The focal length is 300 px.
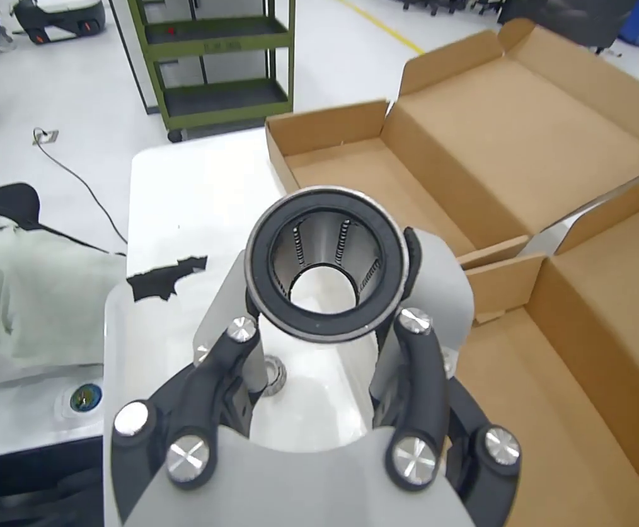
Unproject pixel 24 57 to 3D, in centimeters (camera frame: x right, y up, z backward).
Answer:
(-236.8, 164.7, -211.0)

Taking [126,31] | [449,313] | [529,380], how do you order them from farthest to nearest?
[126,31] > [529,380] > [449,313]

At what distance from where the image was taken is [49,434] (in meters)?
0.45

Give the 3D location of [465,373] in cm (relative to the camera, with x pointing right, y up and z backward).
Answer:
(14.2, -10.8, -29.7)

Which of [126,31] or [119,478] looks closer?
[119,478]

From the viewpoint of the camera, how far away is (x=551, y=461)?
0.830ft

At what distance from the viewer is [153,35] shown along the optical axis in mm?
1203

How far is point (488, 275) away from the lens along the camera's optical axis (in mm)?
292

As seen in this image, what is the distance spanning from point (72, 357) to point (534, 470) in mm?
601

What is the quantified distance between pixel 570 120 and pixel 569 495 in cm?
42.9

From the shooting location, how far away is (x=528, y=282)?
31.1 centimetres

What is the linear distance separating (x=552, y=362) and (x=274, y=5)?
179.0 centimetres

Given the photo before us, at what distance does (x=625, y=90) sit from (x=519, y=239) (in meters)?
0.28

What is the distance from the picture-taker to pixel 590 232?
27.4 centimetres

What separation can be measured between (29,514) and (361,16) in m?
3.65

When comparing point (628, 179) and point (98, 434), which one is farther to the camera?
point (98, 434)

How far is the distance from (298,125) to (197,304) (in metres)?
0.30

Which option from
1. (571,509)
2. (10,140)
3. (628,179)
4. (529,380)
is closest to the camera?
(571,509)

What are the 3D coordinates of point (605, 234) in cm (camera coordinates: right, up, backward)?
(27.4, 2.7, -27.5)

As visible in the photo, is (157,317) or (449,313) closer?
(449,313)

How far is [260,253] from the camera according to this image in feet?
0.31

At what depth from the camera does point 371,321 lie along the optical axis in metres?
0.09

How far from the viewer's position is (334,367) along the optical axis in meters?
0.30
